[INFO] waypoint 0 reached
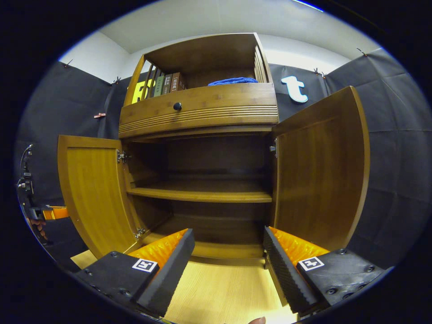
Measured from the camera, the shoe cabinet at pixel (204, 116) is 40.3 centimeters away.
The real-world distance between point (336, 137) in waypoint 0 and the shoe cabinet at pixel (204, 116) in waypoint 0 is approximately 34.8 centimeters.
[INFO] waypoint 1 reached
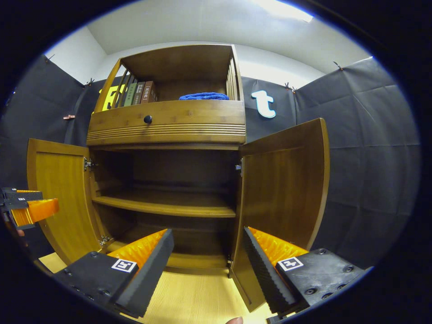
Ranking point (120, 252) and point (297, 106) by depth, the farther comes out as point (297, 106).
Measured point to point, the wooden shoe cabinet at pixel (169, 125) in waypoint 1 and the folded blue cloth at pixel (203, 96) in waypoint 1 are 21.8 centimeters apart.
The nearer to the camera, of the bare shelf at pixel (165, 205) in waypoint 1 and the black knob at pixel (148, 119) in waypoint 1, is the black knob.
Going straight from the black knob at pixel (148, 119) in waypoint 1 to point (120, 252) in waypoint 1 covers 40.5 centimeters.
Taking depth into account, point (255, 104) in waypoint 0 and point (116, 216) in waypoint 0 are 65.1 centimeters apart.
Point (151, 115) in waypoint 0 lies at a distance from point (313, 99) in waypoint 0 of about 121.0 centimeters.
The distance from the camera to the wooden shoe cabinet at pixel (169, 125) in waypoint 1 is 40.3 centimeters.
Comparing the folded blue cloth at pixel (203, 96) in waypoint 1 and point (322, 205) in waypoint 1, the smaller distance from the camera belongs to point (322, 205) in waypoint 1.
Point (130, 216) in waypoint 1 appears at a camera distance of 73.0 centimeters.
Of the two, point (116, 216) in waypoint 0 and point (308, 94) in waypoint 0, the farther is point (308, 94) in waypoint 0.
